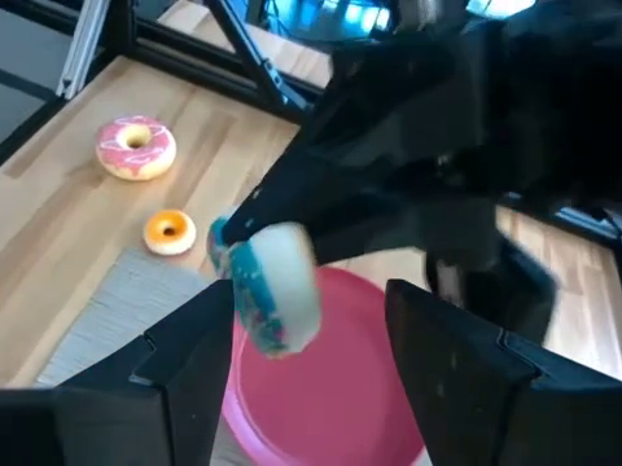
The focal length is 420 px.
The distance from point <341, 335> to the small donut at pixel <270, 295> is 31.6 cm.
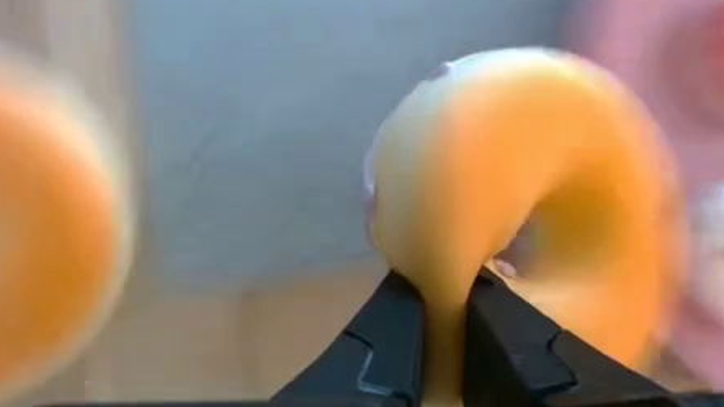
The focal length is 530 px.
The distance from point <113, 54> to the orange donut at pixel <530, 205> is 12.0 cm.
